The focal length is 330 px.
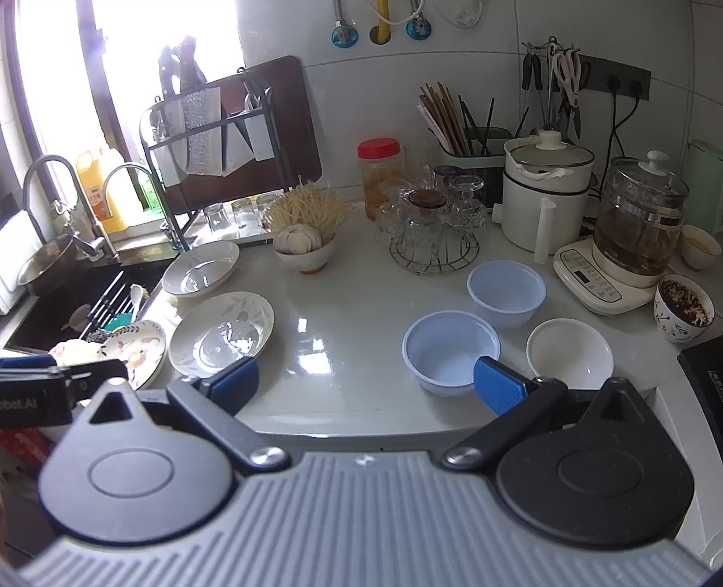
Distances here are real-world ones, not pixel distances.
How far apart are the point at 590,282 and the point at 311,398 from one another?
17.86 inches

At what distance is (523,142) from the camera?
1.926 ft

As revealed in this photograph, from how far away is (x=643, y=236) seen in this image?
380 mm

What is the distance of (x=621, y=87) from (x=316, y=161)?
0.809 m

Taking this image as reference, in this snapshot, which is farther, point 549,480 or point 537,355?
point 537,355

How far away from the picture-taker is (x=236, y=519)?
0.037 m

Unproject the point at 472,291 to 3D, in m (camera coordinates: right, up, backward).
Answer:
(0.144, -0.021, -0.454)

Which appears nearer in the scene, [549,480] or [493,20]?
[549,480]

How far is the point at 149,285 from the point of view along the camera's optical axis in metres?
0.798

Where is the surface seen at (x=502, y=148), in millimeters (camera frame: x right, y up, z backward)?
(288, 279, -646)

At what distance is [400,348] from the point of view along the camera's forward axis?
0.455 m

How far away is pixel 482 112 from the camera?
2.191 ft

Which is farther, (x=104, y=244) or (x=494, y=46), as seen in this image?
(x=104, y=244)

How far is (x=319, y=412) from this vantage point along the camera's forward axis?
38.9 cm

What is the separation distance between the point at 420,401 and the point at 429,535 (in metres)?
0.372

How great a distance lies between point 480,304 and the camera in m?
0.437

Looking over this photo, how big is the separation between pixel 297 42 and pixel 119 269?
790mm

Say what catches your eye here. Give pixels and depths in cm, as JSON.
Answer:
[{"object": "white bowl", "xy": [569, 352], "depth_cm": 38.5}]
